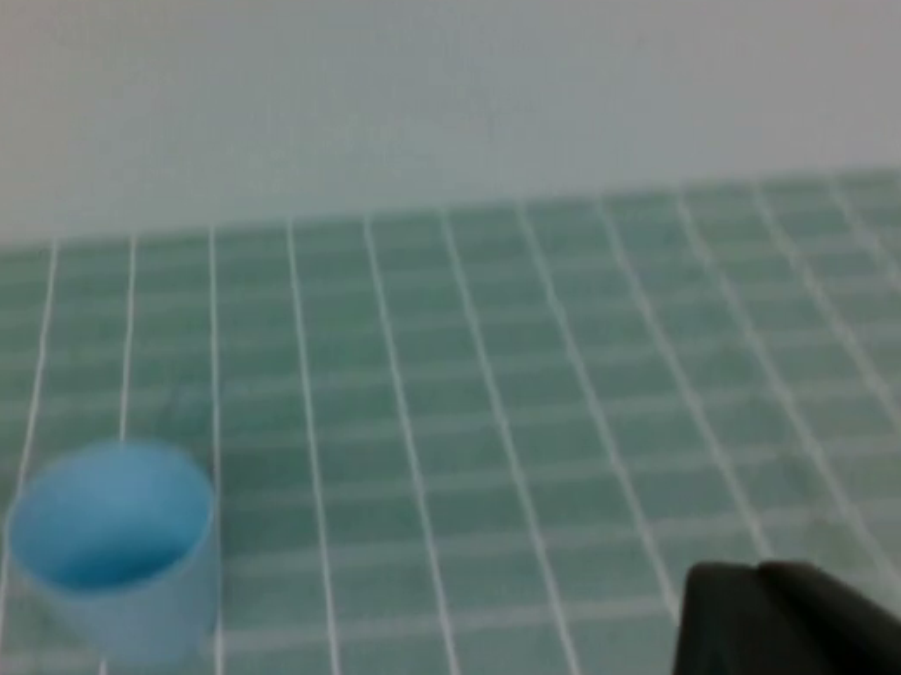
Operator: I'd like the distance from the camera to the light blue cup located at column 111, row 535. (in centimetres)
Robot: Approximately 43.9 centimetres.
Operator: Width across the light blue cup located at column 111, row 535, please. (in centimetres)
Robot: About 7.5 centimetres across.
